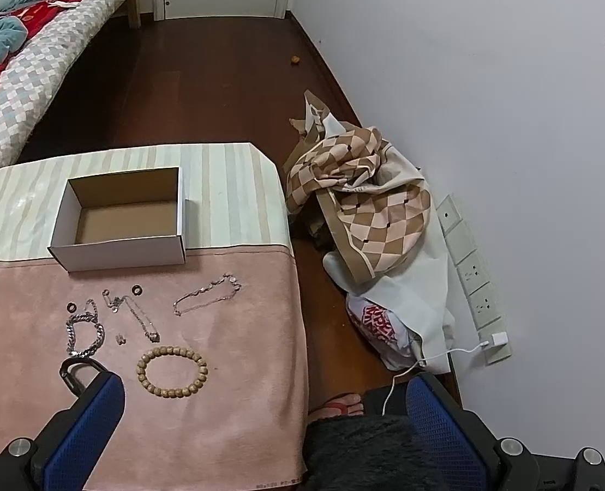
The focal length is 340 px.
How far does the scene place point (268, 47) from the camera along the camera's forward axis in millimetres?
1728

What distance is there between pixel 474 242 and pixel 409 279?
19.3cm

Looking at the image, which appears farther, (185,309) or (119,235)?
(119,235)

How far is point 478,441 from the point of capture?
0.067 m

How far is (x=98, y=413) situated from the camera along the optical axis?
0.075 metres

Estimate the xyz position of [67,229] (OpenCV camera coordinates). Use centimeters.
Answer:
(-32.3, -3.0, 38.3)

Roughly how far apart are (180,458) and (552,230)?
718 millimetres

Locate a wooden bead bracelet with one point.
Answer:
[172,371]

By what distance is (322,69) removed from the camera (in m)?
1.594

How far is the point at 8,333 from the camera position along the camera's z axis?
1.028ft

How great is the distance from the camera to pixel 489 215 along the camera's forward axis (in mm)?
700

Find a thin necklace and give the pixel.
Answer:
(139, 315)

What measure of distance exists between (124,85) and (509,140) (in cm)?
156.5

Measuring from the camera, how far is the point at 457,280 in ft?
2.632

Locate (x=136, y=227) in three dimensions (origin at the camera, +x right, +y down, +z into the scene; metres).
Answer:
(-0.237, -0.030, 0.442)

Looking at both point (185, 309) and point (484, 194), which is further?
point (484, 194)

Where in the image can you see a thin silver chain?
(208, 294)

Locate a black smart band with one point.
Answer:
[76, 371]

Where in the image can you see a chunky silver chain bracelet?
[84, 332]

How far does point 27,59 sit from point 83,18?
400mm

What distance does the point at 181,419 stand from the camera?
0.325m

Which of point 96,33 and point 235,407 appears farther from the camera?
point 96,33
